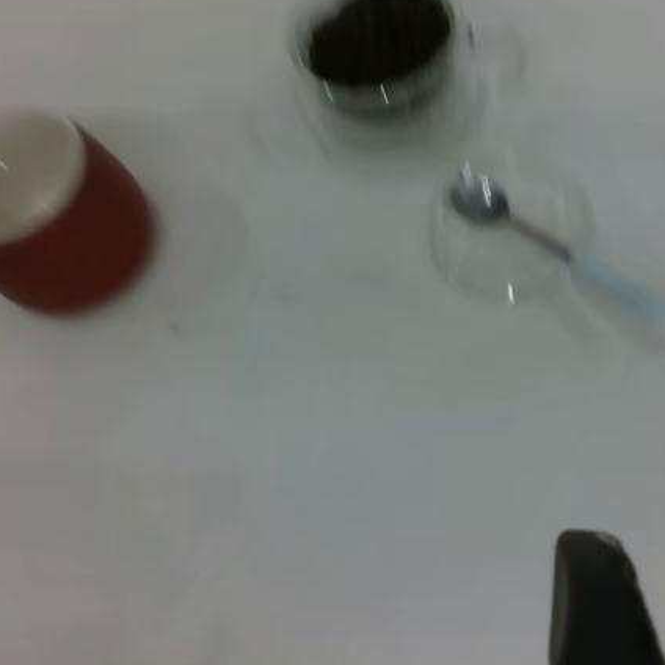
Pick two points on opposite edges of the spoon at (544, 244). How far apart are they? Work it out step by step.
Actual size ≈ 12.7 cm
Edges: (453, 181), (652, 320)
Size in the image = √((652 - 453)² + (320 - 181)²) = 243 px
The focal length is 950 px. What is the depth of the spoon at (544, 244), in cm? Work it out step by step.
Depth = focal length × actual size / size in the image = 950 × 12.7 / 243 = 49.7 cm
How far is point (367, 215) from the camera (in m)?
0.51
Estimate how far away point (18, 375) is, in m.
0.50
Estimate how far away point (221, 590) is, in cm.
43.9
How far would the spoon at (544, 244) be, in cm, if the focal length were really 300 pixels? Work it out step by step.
Depth = focal length × actual size / size in the image = 300 × 12.7 / 243 = 15.7 cm
